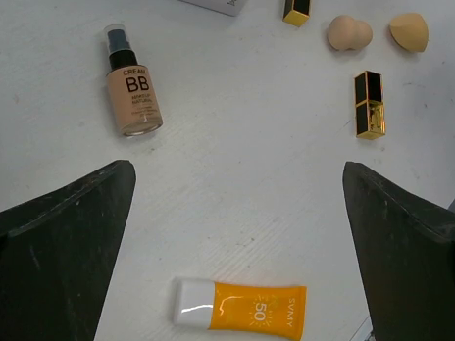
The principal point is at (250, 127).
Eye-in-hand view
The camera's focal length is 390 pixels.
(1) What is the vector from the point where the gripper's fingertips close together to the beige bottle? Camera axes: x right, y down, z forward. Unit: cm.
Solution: (-9.2, -5.0, 16.3)
